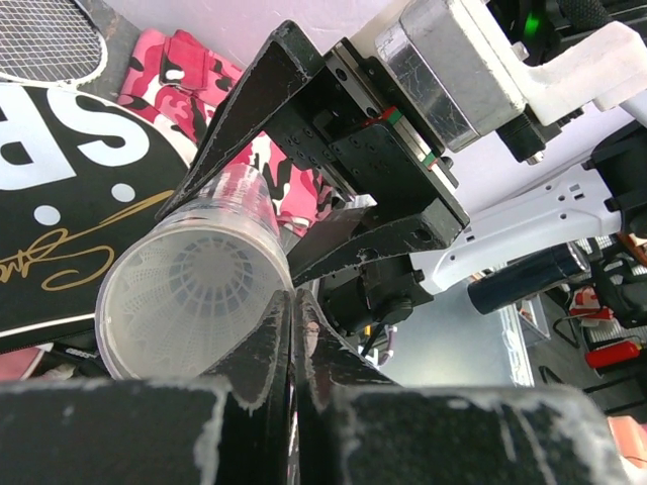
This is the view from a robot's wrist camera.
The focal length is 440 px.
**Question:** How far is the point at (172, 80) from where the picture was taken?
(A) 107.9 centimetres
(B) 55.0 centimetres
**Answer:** B

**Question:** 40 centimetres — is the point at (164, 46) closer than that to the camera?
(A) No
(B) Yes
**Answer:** A

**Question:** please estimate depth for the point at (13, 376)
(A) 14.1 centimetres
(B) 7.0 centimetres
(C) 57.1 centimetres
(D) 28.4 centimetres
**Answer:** D

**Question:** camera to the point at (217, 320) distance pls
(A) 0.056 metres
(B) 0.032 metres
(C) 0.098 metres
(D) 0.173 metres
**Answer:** D

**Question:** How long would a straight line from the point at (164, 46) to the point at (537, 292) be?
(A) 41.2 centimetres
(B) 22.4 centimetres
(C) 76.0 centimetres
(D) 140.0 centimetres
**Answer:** C

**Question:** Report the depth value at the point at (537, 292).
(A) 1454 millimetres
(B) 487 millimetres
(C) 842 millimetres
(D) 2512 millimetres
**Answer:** C

